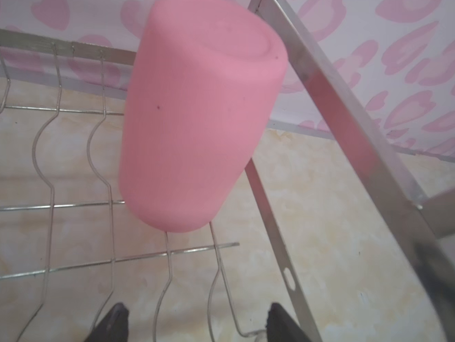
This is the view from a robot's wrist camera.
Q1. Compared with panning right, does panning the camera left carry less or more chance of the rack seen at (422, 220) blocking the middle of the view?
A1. less

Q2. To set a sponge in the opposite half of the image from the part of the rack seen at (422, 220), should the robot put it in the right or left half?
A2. left

